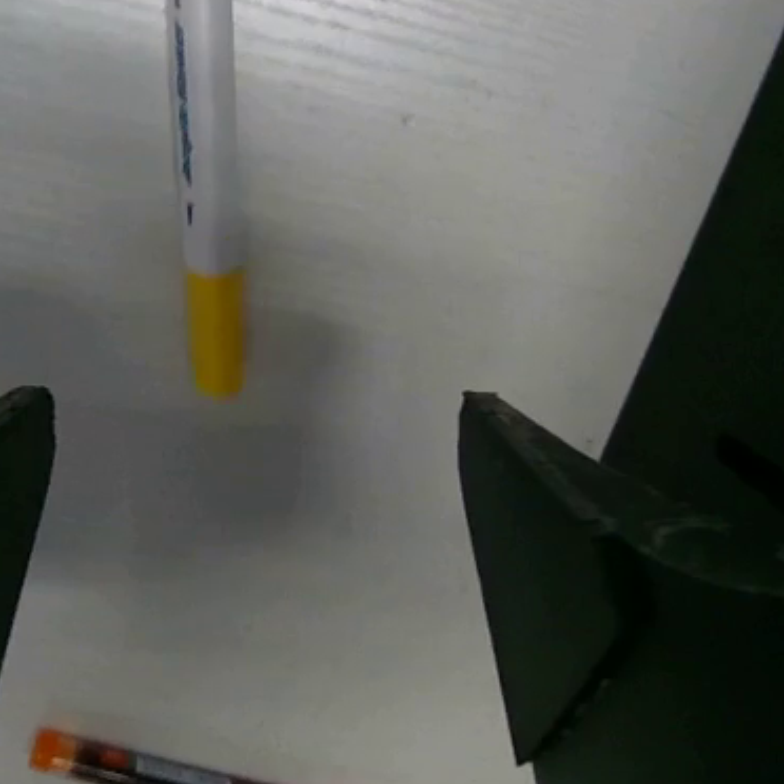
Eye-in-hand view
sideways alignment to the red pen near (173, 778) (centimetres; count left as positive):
2.5
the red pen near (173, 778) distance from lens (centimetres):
23.6
